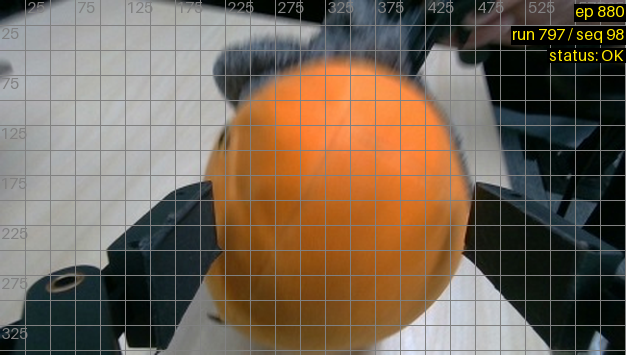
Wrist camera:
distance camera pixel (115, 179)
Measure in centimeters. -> 23.9 cm.
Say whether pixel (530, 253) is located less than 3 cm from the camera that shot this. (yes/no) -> No.
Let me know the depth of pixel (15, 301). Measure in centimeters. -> 17.5 cm.
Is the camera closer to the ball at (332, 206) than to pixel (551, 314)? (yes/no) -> No.
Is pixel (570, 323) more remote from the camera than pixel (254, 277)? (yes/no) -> No.
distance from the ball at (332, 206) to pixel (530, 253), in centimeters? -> 4.9 cm.
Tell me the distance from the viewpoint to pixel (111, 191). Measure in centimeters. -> 23.1 cm.
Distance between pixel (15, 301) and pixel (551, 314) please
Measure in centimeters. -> 24.3 cm.
